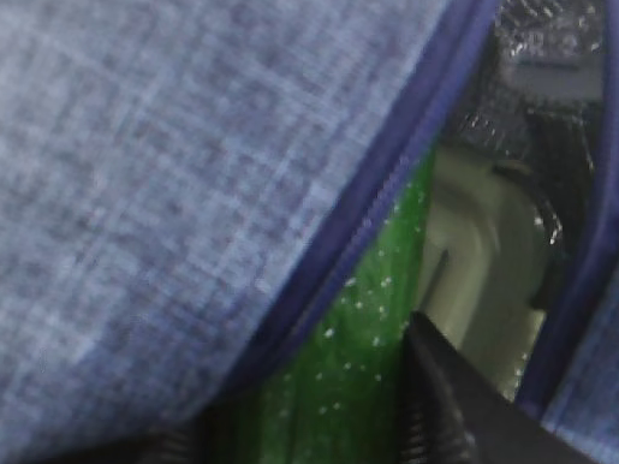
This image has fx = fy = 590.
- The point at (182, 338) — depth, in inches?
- Approximately 2.7 in.
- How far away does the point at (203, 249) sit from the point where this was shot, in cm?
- Approximately 6.7 cm.
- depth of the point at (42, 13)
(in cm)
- Approximately 6.6 cm.
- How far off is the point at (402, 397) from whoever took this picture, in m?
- Approximately 0.102 m.
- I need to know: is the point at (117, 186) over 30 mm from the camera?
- Yes.
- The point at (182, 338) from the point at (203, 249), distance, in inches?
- Approximately 0.4 in.
